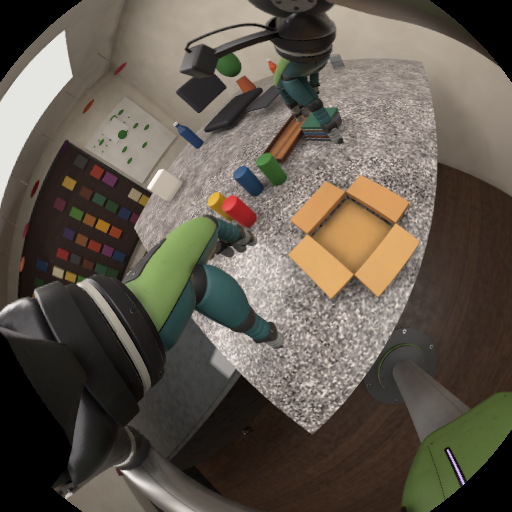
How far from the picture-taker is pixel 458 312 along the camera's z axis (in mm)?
678

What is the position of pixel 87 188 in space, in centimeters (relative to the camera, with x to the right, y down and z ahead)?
(-291.4, -116.7, 213.1)

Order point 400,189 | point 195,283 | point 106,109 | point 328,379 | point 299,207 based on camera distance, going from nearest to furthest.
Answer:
point 195,283 < point 328,379 < point 400,189 < point 299,207 < point 106,109

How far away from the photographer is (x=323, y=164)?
1.466 feet

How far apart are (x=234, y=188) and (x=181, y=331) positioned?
0.612 meters

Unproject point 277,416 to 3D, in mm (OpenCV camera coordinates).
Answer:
(175, 1309, 1116)

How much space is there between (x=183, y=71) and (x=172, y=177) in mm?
912

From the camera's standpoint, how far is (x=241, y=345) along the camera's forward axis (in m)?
0.398

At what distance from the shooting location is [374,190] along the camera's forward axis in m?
0.316

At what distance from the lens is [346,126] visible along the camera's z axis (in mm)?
445

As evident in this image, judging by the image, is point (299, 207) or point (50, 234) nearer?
point (299, 207)

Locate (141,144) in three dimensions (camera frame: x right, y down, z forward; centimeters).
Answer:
(-212.5, -206.9, 256.5)

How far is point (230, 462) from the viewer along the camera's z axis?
1.056m

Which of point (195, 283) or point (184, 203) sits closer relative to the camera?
point (195, 283)

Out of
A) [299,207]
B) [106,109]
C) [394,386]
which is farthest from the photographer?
[106,109]

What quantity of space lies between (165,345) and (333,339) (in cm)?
31.4

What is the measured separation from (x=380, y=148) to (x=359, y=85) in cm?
49.0

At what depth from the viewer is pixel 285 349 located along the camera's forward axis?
34.1cm

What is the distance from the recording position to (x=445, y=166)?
93.9cm

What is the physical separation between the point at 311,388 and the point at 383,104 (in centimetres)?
86.0

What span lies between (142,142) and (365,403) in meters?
4.575

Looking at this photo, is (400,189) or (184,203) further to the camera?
(184,203)

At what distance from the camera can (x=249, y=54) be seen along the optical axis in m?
1.021
